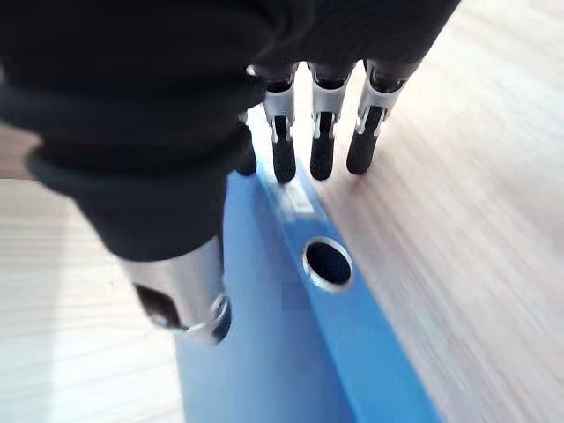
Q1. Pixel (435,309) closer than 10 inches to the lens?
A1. Yes.

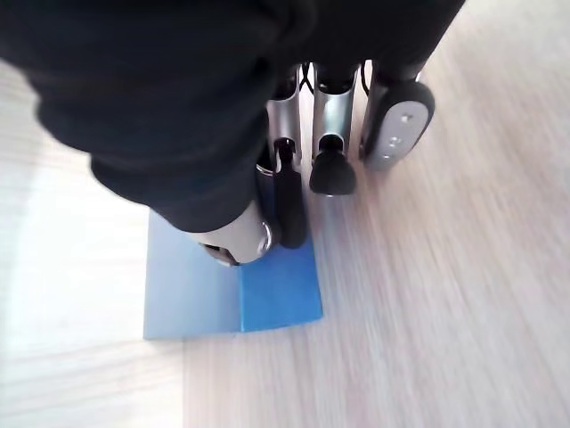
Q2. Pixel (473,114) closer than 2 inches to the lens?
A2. No.

